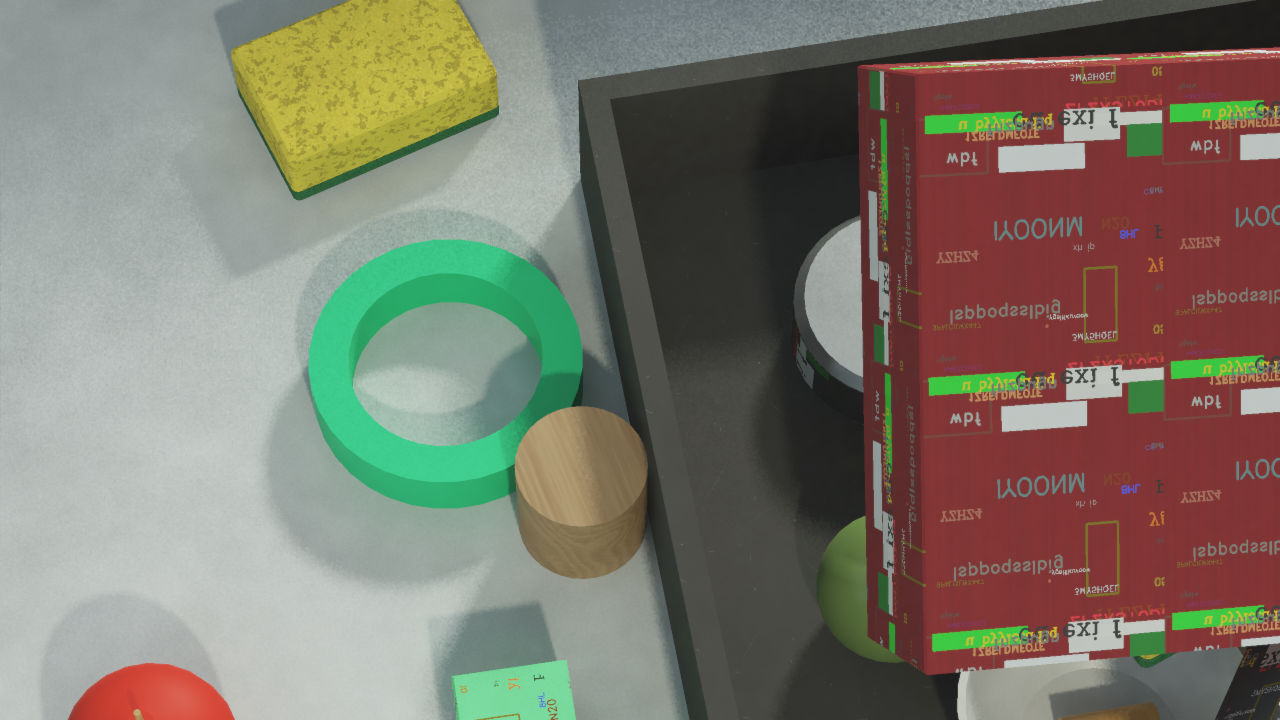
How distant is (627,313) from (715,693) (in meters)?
0.16

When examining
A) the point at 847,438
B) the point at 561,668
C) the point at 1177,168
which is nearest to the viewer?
the point at 1177,168

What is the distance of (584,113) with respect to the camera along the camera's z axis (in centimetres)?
133.0

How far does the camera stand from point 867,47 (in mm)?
1343

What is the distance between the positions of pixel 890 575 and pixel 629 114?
0.854 ft

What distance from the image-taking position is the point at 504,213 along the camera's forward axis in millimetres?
1394

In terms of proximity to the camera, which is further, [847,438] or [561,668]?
[847,438]

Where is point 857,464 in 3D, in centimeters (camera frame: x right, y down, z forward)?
(8.5, 4.1, 133.9)

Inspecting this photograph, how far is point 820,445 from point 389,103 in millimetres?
222

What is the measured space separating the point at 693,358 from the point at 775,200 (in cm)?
8.0

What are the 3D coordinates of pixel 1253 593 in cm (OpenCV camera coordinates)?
(20.9, 8.0, 116.8)

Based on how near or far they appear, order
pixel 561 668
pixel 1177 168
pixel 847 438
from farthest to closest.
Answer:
pixel 847 438
pixel 561 668
pixel 1177 168

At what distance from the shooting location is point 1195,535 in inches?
45.65

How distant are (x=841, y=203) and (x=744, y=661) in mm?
205

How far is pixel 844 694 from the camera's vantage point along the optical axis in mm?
1294

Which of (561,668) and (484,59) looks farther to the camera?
(484,59)

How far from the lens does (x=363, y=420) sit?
132.4cm

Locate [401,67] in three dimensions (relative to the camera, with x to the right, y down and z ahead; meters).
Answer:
(-0.097, -0.118, 1.387)

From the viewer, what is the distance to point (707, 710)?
1214 millimetres

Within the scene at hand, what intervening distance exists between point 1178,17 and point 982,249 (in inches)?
10.57

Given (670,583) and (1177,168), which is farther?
(670,583)

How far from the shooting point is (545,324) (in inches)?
52.88

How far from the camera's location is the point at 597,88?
1333 mm
